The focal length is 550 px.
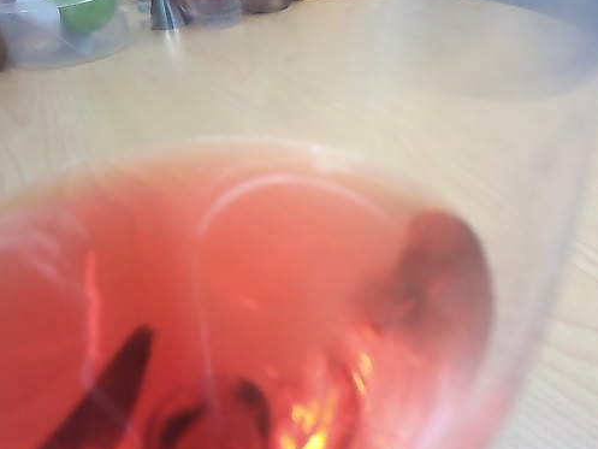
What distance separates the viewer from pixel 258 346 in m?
0.245

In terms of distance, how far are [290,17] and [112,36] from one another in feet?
0.847

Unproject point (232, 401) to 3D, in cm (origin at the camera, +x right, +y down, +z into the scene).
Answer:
(-2.7, 7.1, 22.0)

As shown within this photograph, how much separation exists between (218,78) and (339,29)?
210 mm

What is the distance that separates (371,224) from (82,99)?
37.6 cm

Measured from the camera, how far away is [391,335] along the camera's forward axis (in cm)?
23.9

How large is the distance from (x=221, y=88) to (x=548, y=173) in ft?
1.064

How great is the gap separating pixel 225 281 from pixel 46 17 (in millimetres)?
476

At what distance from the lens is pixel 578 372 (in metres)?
0.212

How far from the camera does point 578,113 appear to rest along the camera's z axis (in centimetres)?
41.5

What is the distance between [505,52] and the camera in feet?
1.836

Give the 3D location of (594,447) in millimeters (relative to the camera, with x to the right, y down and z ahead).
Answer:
(100, 75, 186)

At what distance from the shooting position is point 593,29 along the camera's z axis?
0.599 m

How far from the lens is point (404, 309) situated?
25.1 centimetres

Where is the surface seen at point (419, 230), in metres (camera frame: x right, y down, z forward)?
(0.067, 0.003, 0.304)

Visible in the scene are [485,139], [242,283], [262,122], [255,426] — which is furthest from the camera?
[262,122]

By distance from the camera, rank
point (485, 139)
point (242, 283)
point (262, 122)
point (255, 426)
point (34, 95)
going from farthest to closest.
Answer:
point (34, 95) > point (262, 122) > point (485, 139) > point (242, 283) > point (255, 426)

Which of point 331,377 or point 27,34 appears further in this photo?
point 27,34

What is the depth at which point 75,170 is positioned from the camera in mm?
410

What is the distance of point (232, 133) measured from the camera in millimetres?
445

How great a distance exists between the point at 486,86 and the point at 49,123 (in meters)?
0.395

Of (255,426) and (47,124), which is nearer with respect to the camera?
(255,426)
